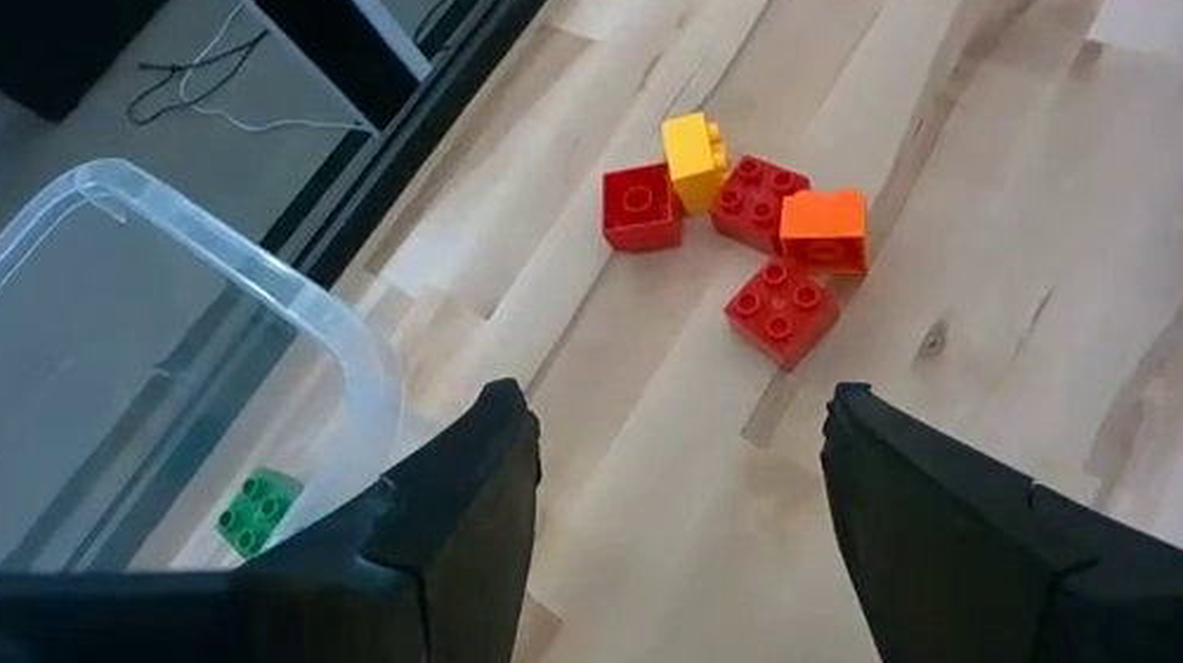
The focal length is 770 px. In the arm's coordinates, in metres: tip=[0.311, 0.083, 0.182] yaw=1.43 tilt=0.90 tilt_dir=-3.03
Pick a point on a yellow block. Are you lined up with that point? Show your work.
Yellow block: pixel (693, 135)
Going straight down, the gripper lands at: (808, 593)
Offset right in the image ≈ -0.023 m
Offset up in the image ≈ 0.182 m
Image right, in the arm's axes = (cos(yaw), sin(yaw)) = (cos(1.43), sin(1.43)) = (0.140, 0.990)
Image up, in the arm's axes = (-sin(yaw), cos(yaw)) = (-0.990, 0.140)
Move = offset right * image right + offset up * image up = -0.023 * (0.140, 0.990) + 0.182 * (-0.990, 0.140) = (-0.183, 0.003) m
Target = tip + move = (0.311, 0.083) + (-0.183, 0.003) = (0.128, 0.086) m
Length of the move = sqrt((-0.183)^2 + 0.003^2) = 0.183 m
Lined up (within 0.02 m)? 0.183 >= 0.02, so no
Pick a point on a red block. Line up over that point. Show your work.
Red block: pixel (782, 310)
Going straight down, the gripper lands at: (808, 593)
Offset right in the image ≈ 0.004 m
Offset up in the image ≈ 0.100 m
Image right, in the arm's axes = (cos(yaw), sin(yaw)) = (cos(1.43), sin(1.43)) = (0.140, 0.990)
Image up, in the arm's axes = (-sin(yaw), cos(yaw)) = (-0.990, 0.140)
Move = offset right * image right + offset up * image up = 0.004 * (0.140, 0.990) + 0.100 * (-0.990, 0.140) = (-0.098, 0.018) m
Target = tip + move = (0.311, 0.083) + (-0.098, 0.018) = (0.213, 0.101) m
Length of the move = sqrt((-0.098)^2 + 0.018^2) = 0.100 m
Already lined up (within 0.02 m)? 0.100 >= 0.02, so no
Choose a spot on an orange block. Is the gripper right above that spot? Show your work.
Orange block: pixel (825, 220)
Going straight down, the gripper lands at: (808, 593)
Offset right in the image ≈ 0.025 m
Offset up in the image ≈ 0.128 m
Image right, in the arm's axes = (cos(yaw), sin(yaw)) = (cos(1.43), sin(1.43)) = (0.140, 0.990)
Image up, in the arm's axes = (-sin(yaw), cos(yaw)) = (-0.990, 0.140)
Move = offset right * image right + offset up * image up = 0.025 * (0.140, 0.990) + 0.128 * (-0.990, 0.140) = (-0.123, 0.043) m
Target = tip + move = (0.311, 0.083) + (-0.123, 0.043) = (0.188, 0.126) m
Length of the move = sqrt((-0.123)^2 + 0.043^2) = 0.130 m
Lined up (within 0.02 m)? 0.130 >= 0.02, so no
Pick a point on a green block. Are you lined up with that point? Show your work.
Green block: pixel (253, 515)
Going straight down, the gripper lands at: (808, 593)
Offset right in the image ≈ -0.230 m
Offset up in the image ≈ 0.038 m
Image right, in the arm's axes = (cos(yaw), sin(yaw)) = (cos(1.43), sin(1.43)) = (0.140, 0.990)
Image up, in the arm's axes = (-sin(yaw), cos(yaw)) = (-0.990, 0.140)
Move = offset right * image right + offset up * image up = -0.230 * (0.140, 0.990) + 0.038 * (-0.990, 0.140) = (-0.070, -0.222) m
Target = tip + move = (0.311, 0.083) + (-0.070, -0.222) = (0.241, -0.139) m
Length of the move = sqrt((-0.070)^2 + (-0.222)^2) = 0.233 m
Lined up (within 0.02 m)? 0.233 >= 0.02, so no
